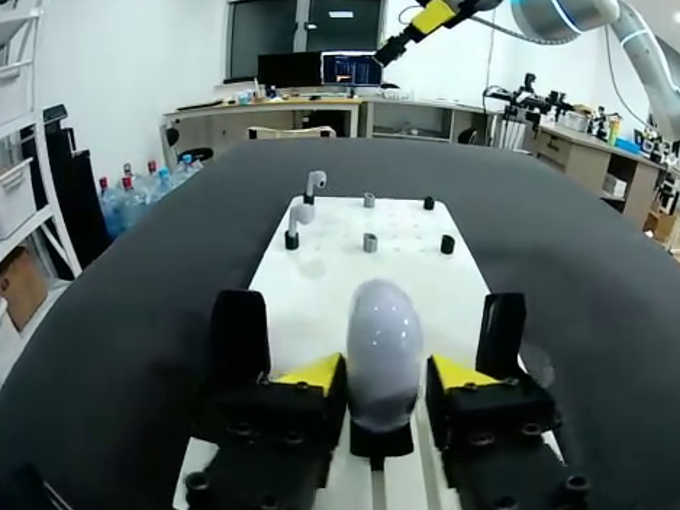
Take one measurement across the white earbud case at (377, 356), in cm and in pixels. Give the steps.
Physical size: about 2.2 cm
Edge pixels: (347, 354), (421, 359)
Size in the image = sqrt((421 - 347)^2 + (359 - 354)^2) = 74 px
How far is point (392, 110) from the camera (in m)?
2.453
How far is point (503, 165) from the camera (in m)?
0.527
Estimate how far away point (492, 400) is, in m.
0.072
